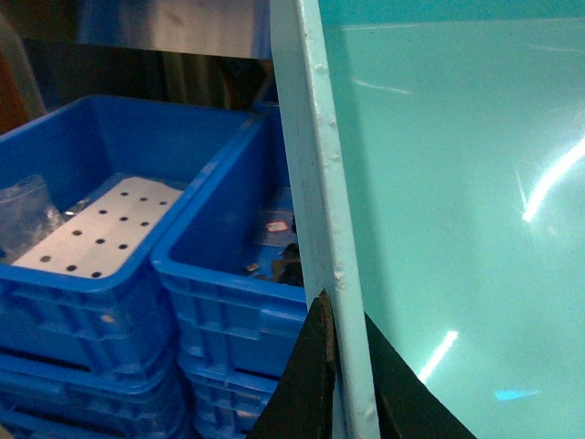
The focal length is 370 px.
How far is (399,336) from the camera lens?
0.512 feet

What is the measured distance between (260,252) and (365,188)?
18.29 inches

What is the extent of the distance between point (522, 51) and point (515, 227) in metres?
0.095

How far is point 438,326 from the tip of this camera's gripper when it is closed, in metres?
0.081

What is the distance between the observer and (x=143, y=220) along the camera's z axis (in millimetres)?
621

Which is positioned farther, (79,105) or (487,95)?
(79,105)

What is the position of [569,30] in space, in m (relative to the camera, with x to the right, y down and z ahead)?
(0.144, -0.107, 0.199)

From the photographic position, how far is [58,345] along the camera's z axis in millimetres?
399

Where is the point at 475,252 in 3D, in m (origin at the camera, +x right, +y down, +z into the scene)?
(0.081, 0.012, 0.172)

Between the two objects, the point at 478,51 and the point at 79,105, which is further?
the point at 79,105

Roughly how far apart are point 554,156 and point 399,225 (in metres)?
0.089

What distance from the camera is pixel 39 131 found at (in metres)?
0.574

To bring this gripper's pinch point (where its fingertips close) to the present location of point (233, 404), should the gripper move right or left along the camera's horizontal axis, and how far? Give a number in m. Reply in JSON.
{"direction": "left", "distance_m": 0.096}

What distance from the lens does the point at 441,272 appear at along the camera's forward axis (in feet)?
0.546

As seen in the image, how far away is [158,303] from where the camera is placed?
372 mm

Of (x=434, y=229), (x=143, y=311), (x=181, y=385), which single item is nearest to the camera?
(x=434, y=229)

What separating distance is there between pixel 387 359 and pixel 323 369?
0.042ft

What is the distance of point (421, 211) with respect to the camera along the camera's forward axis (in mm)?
171

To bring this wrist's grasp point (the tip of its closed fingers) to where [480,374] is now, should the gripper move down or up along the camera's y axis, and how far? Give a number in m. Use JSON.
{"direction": "down", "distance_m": 0.040}

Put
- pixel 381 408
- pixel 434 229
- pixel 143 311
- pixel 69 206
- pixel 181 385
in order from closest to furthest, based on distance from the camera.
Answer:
pixel 381 408
pixel 434 229
pixel 143 311
pixel 181 385
pixel 69 206

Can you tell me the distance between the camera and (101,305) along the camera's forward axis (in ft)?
1.078

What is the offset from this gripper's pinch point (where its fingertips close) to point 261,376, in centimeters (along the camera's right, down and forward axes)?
(-5.4, 14.8, 32.4)

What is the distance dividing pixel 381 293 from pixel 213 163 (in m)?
0.374

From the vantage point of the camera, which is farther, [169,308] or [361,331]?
[169,308]

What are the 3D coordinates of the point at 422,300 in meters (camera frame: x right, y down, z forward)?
(0.053, 0.032, 0.162)

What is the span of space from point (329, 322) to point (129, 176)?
761 mm

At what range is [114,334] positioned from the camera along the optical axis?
35.8 cm
